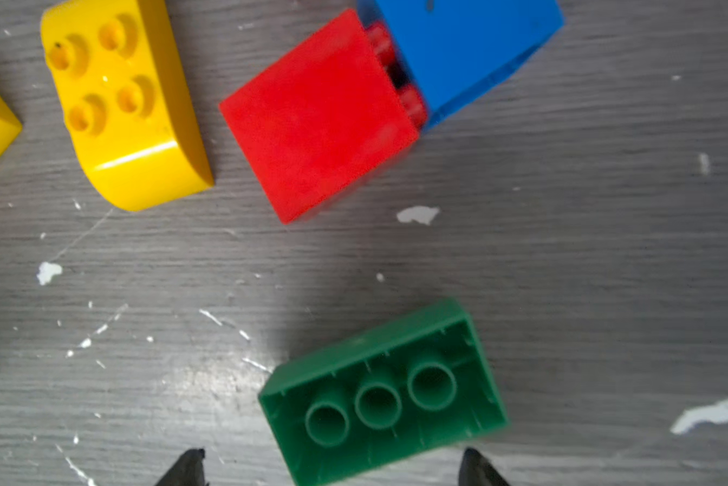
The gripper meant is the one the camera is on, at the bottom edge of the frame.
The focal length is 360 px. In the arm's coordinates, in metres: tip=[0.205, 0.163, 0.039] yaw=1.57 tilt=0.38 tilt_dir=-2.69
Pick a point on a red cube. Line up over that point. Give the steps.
Red cube: pixel (319, 115)
Spot straight below the gripper: (346, 440)
Offset right in the picture ≈ -0.004 m
Offset up in the picture ≈ 0.082 m
Picture right, in the arm's axes = (cos(yaw), sin(yaw)) = (cos(1.57), sin(1.57)) = (0.001, 1.000)
Picture up, in the arm's axes = (-sin(yaw), cos(yaw)) = (-1.000, 0.001)
Move = offset right × picture right + offset up × picture up = -0.004 × (0.001, 1.000) + 0.082 × (-1.000, 0.001) = (-0.082, -0.004) m
Target = tip + move = (0.205, 0.163) + (-0.082, -0.004) = (0.123, 0.159) m
Distance to move = √((-0.082)² + (-0.004)²) = 0.082 m
Lined up before the move (within 0.02 m)? 0.082 ≥ 0.02, so no
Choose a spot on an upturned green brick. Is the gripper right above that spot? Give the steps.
Upturned green brick: pixel (381, 395)
Spot straight below the gripper: (346, 440)
Offset right in the picture ≈ 0.010 m
Offset up in the picture ≈ 0.011 m
Picture right, in the arm's axes = (cos(yaw), sin(yaw)) = (cos(1.57), sin(1.57)) = (0.001, 1.000)
Picture up, in the arm's axes = (-sin(yaw), cos(yaw)) = (-1.000, 0.001)
Move = offset right × picture right + offset up × picture up = 0.010 × (0.001, 1.000) + 0.011 × (-1.000, 0.001) = (-0.011, 0.010) m
Target = tip + move = (0.205, 0.163) + (-0.011, 0.010) = (0.194, 0.173) m
Distance to move = √((-0.011)² + 0.010²) = 0.015 m
Lined up (within 0.02 m)? 0.015 < 0.02, so yes
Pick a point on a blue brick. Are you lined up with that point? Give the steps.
Blue brick: pixel (455, 14)
Spot straight below the gripper: (346, 440)
Offset right in the picture ≈ 0.025 m
Offset up in the picture ≈ 0.101 m
Picture right, in the arm's axes = (cos(yaw), sin(yaw)) = (cos(1.57), sin(1.57)) = (0.001, 1.000)
Picture up, in the arm's axes = (-sin(yaw), cos(yaw)) = (-1.000, 0.001)
Move = offset right × picture right + offset up × picture up = 0.025 × (0.001, 1.000) + 0.101 × (-1.000, 0.001) = (-0.101, 0.025) m
Target = tip + move = (0.205, 0.163) + (-0.101, 0.025) = (0.104, 0.188) m
Distance to move = √((-0.101)² + 0.025²) = 0.104 m
Lined up (within 0.02 m)? 0.104 ≥ 0.02, so no
